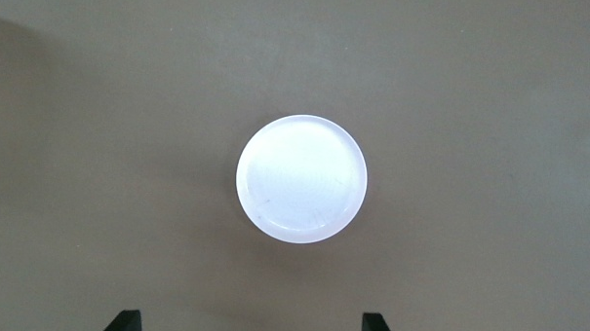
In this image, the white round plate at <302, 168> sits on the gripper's right.
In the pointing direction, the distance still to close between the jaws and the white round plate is 38.7 cm.
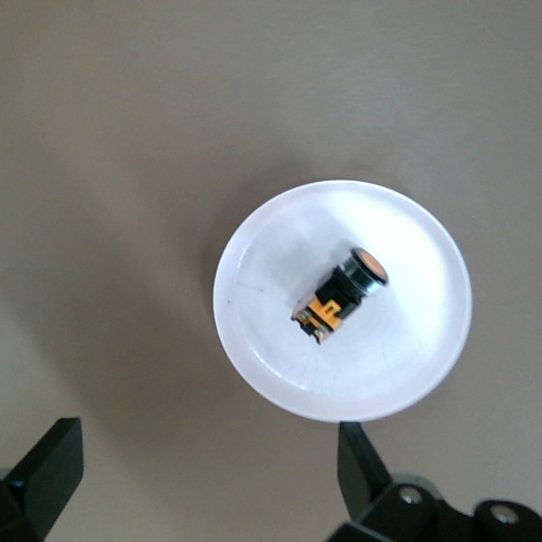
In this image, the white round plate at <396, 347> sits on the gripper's right.
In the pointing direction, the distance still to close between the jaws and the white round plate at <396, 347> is 16.6 cm.
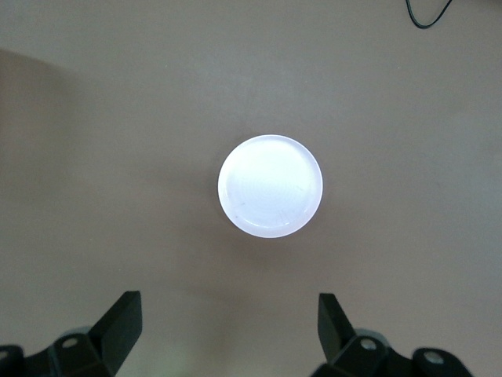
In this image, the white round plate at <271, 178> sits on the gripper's right.
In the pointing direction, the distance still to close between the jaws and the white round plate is 38.9 cm.
